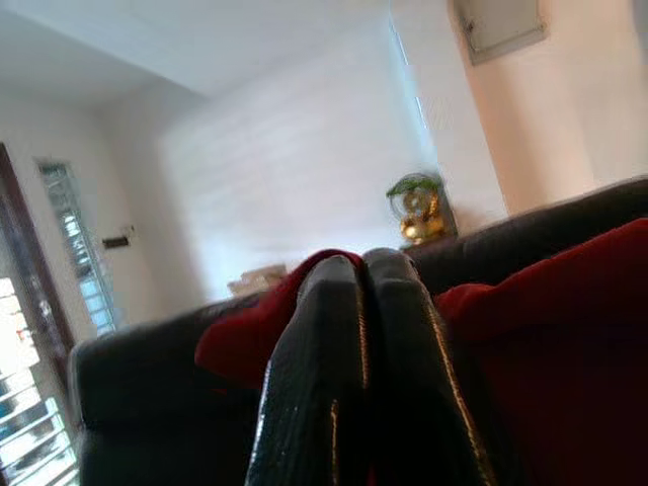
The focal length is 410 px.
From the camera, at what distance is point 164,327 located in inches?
32.22

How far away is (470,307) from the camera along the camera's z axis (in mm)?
88

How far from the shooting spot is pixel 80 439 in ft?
2.847

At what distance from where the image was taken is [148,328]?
2.733 ft

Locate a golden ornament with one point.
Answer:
[417, 208]

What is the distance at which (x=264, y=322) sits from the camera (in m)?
0.098

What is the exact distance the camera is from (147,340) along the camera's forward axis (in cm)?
82.3
